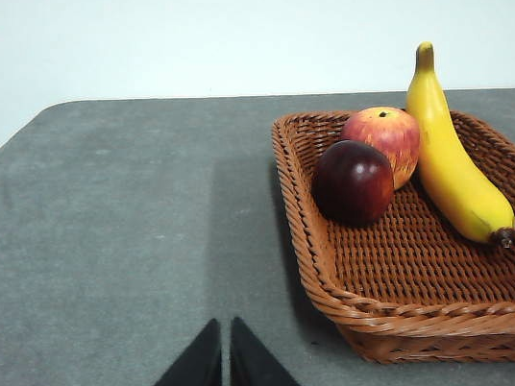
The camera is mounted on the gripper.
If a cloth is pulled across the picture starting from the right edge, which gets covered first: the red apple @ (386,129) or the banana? the banana
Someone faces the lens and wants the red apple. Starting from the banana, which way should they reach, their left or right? right
